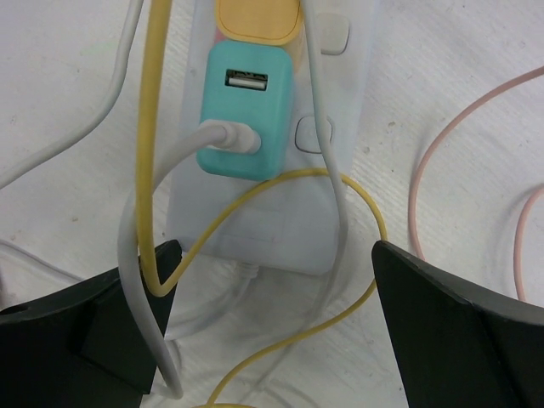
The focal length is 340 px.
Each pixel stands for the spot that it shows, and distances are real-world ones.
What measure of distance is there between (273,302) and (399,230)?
0.08 metres

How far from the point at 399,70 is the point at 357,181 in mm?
62

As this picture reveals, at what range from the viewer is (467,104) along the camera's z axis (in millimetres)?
174

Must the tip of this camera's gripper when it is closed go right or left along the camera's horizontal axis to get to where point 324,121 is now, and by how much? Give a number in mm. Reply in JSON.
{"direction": "right", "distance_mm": 22}

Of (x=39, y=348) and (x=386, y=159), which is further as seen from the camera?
(x=386, y=159)

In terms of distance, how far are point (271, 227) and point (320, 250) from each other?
0.03 m

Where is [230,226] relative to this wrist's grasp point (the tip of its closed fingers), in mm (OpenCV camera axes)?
(-22, -10, 11)

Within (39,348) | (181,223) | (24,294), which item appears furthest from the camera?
(24,294)

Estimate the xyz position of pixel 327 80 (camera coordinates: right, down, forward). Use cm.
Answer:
(2.2, -5.9, 15.2)

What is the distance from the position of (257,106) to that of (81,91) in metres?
0.12

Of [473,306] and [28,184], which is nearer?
[473,306]

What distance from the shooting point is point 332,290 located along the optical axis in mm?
181

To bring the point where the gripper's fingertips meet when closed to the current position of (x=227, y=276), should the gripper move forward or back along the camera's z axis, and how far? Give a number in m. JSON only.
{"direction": "forward", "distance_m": 0.032}

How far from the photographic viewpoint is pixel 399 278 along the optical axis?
117mm

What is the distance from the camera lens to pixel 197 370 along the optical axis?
186 millimetres

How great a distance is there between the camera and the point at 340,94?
15.4cm

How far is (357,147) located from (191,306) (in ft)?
0.41

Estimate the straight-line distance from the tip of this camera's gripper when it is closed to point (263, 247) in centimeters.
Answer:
1.3

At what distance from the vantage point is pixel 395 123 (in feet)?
0.57

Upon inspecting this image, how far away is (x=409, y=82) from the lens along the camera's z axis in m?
0.17

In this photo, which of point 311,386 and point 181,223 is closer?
point 181,223

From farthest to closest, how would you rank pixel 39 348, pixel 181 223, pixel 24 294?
pixel 24 294 → pixel 181 223 → pixel 39 348

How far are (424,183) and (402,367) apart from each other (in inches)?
3.89

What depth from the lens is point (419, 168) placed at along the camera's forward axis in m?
0.18

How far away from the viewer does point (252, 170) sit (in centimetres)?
12.1

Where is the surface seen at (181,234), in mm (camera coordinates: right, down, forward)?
(-47, 12, 163)

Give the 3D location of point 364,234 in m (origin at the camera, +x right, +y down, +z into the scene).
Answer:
(0.046, 0.013, 0.179)
